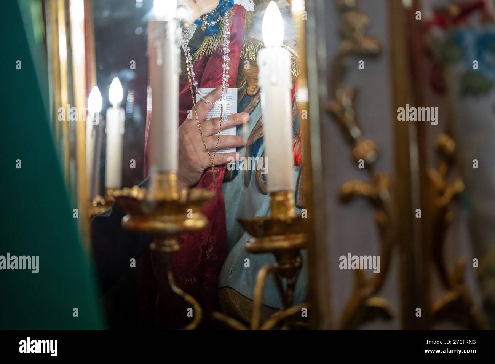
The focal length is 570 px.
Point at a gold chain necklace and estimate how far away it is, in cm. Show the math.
Location: (198, 124)
Endpoints: (182, 35), (214, 184)
Size in the image = √((214 − 182)² + (184 − 35)²) = 152 px
Real size ≈ 22.3 cm
Depth = focal length × real size ÷ size in the image = 570 × 22.3 ÷ 152 = 83.6 cm
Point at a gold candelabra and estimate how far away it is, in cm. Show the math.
Location: (166, 221)
Endpoints: (151, 174), (198, 323)
Size in the image = √((198 − 151)² + (323 − 174)²) = 156 px
Real size ≈ 13.3 cm
Depth = focal length × real size ÷ size in the image = 570 × 13.3 ÷ 156 = 48.6 cm
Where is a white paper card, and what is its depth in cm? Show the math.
Location: (217, 110)
Endpoints: (214, 88), (229, 152)
Size in the image = √((229 − 214)² + (152 − 88)²) = 66 px
Real size ≈ 9.7 cm
Depth = focal length × real size ÷ size in the image = 570 × 9.7 ÷ 66 = 83.8 cm
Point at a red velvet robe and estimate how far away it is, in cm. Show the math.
Location: (208, 240)
Endpoints: (176, 327), (235, 5)
Size in the image = √((235 − 176)² + (327 − 5)²) = 327 px
Real size ≈ 48.0 cm
Depth = focal length × real size ÷ size in the image = 570 × 48.0 ÷ 327 = 83.7 cm
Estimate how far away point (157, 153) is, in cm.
48.9
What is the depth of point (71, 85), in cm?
81.9
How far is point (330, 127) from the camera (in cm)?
49.2
